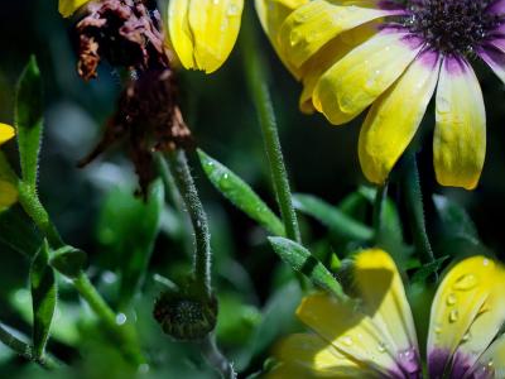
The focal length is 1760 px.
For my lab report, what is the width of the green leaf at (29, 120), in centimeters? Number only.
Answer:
0.4
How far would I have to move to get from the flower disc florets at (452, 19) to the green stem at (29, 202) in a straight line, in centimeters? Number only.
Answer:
6.7
